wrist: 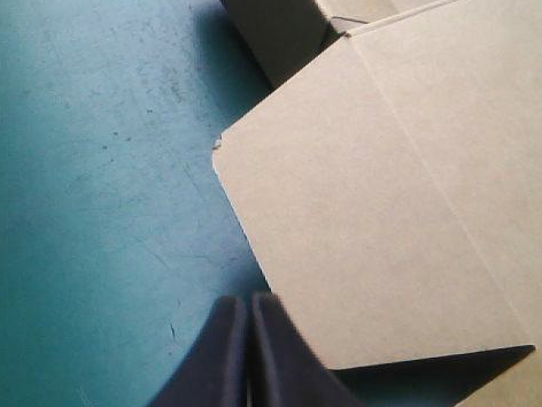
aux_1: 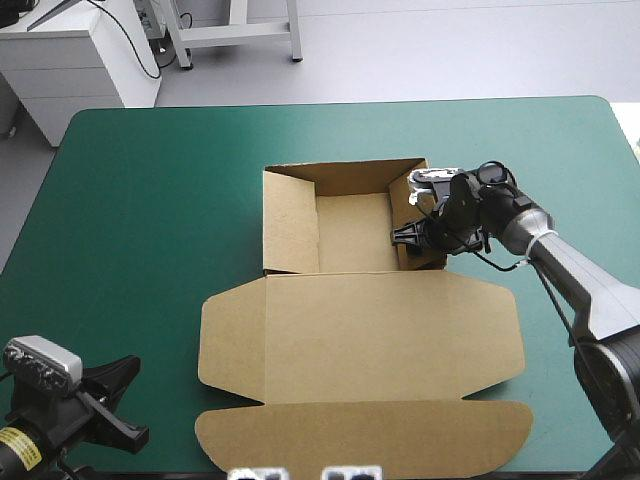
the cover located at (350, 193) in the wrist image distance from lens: 24.5cm
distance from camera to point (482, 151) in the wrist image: 24.9cm
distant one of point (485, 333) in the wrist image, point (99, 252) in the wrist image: point (99, 252) in the wrist image
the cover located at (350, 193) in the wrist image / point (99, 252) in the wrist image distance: 16.6cm
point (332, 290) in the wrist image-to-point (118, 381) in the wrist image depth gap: 5.9cm
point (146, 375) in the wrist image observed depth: 29.8cm
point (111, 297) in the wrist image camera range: 31.9cm
